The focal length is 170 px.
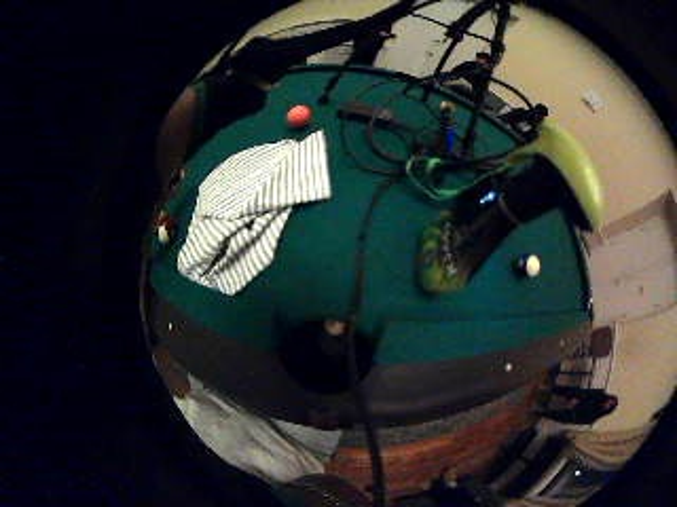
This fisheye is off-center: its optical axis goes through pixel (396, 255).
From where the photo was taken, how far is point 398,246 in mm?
263

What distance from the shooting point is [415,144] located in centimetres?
33.3

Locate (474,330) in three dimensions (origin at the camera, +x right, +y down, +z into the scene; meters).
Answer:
(0.111, 0.107, 0.217)

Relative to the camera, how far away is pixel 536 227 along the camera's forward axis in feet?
1.388

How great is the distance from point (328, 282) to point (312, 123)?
0.394 metres

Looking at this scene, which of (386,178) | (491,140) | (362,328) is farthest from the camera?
(491,140)

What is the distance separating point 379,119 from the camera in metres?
0.347

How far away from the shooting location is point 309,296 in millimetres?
202

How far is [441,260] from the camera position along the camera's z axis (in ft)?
0.629

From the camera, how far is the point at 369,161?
1.015 feet

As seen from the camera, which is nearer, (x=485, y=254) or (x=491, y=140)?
(x=485, y=254)

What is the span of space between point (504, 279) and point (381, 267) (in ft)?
0.827

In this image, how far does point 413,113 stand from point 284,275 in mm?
585

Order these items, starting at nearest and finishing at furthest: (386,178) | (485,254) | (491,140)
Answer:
(485,254) → (386,178) → (491,140)

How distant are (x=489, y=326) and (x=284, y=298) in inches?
11.65

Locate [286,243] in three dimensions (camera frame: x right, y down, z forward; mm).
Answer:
(-157, -17, 214)

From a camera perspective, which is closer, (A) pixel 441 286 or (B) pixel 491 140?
(A) pixel 441 286

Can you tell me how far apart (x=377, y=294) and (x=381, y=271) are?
34mm

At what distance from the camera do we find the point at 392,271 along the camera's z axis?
247mm

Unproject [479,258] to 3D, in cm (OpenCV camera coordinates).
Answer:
(7.8, 0.3, 15.3)

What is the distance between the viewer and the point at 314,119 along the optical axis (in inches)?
12.53

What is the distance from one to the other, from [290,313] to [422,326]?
0.548ft

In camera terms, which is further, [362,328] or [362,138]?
[362,138]
